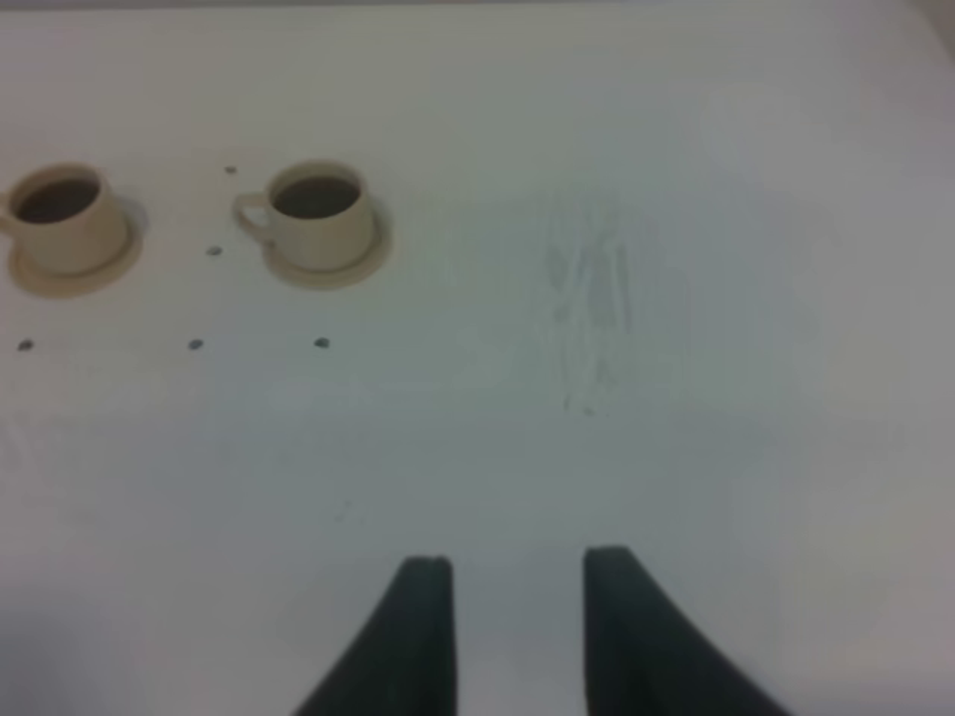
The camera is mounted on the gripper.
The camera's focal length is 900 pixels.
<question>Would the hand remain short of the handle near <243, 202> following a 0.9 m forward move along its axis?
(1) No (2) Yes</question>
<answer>(1)</answer>
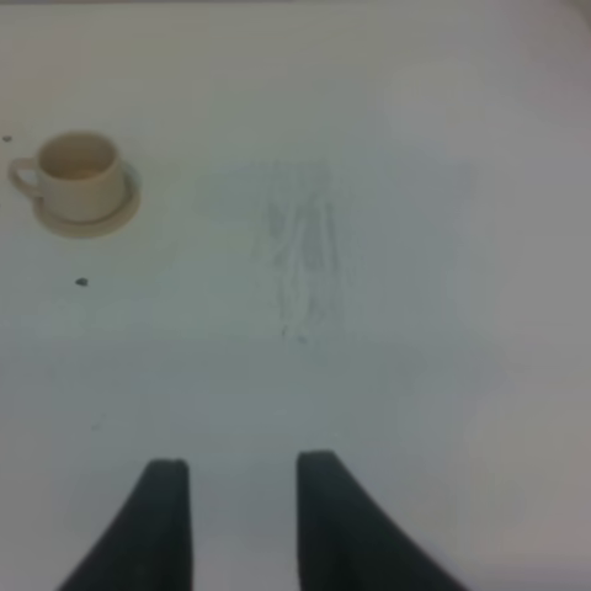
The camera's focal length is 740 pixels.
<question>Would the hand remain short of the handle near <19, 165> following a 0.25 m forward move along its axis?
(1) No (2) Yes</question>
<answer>(2)</answer>
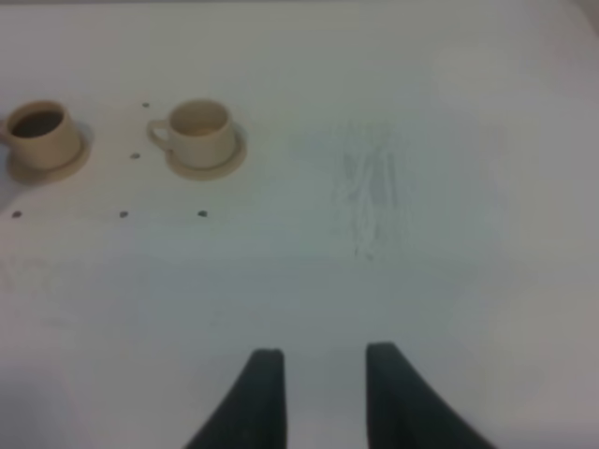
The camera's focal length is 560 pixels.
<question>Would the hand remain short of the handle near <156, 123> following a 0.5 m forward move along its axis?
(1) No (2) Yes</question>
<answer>(1)</answer>
